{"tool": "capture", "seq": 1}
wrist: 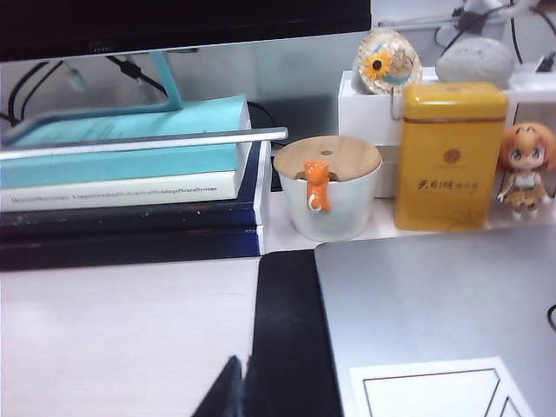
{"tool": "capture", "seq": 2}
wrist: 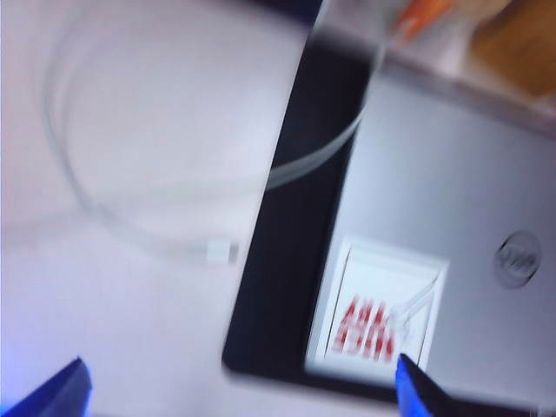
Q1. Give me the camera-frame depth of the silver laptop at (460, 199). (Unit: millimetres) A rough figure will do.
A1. 328

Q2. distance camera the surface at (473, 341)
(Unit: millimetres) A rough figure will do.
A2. 325

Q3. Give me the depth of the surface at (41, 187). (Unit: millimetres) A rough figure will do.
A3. 280

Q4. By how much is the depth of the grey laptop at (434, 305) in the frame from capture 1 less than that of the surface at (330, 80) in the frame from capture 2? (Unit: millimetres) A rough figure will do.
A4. 44

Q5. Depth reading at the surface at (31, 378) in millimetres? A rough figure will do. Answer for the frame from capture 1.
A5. 279

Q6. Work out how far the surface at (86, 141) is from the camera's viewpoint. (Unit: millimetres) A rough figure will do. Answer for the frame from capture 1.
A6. 417

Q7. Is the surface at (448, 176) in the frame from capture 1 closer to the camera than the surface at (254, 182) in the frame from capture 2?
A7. no

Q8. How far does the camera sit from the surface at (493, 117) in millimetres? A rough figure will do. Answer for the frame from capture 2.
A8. 337

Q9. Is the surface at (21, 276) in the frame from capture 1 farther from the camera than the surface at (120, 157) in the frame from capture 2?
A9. yes

